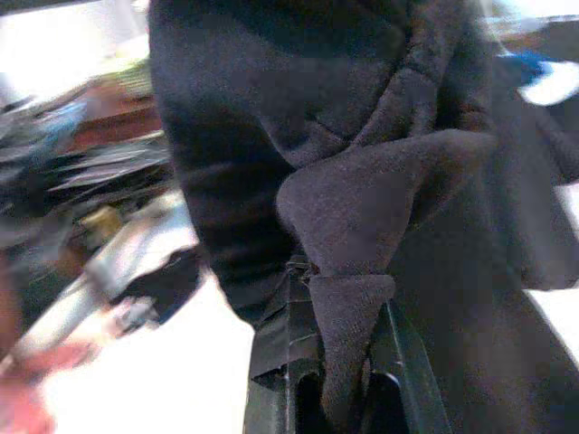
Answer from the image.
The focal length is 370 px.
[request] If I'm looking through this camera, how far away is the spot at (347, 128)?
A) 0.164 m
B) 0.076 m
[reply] B
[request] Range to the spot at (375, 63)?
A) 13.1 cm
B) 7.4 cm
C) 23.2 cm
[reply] B
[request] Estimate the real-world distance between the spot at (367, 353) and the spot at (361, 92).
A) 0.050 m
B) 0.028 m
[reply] A
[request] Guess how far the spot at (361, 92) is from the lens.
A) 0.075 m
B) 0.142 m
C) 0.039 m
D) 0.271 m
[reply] A
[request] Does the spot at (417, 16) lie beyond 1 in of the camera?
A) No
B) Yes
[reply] B
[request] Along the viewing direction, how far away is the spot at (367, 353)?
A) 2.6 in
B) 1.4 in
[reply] A
